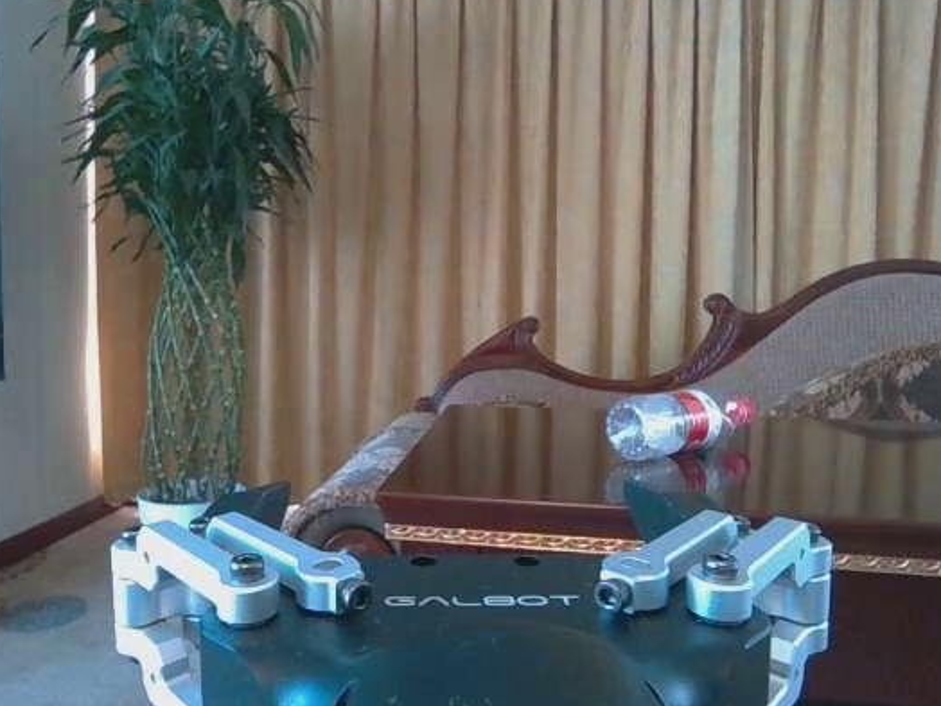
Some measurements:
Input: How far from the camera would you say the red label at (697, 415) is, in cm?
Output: 72.5
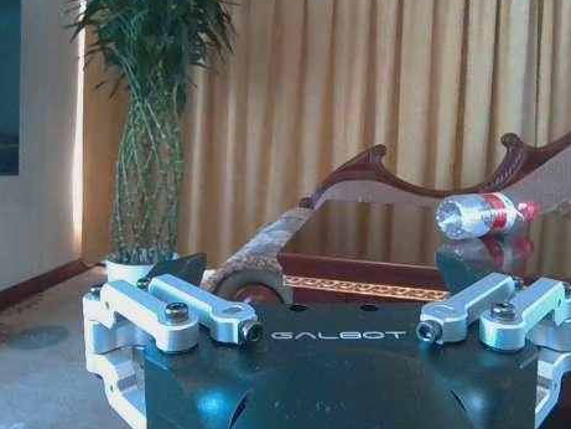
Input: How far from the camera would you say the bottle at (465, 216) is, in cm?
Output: 69.3
